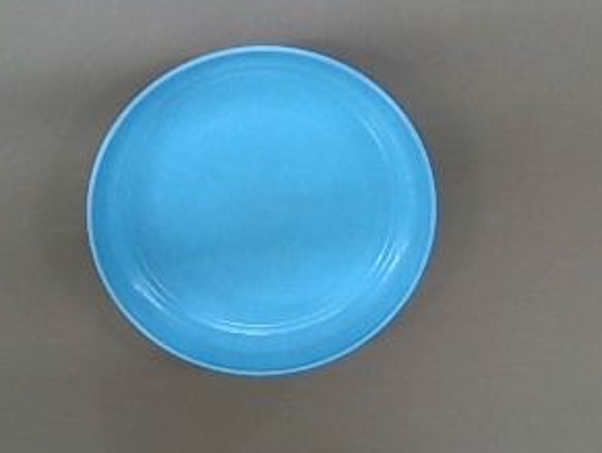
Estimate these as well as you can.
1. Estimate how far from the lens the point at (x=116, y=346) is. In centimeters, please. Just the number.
49.9
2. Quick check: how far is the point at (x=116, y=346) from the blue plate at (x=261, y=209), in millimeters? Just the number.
127
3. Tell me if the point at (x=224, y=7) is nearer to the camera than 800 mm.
Yes
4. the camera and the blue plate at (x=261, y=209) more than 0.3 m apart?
Yes
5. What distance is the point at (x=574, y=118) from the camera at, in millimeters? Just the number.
481
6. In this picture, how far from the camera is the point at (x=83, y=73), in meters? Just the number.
0.442
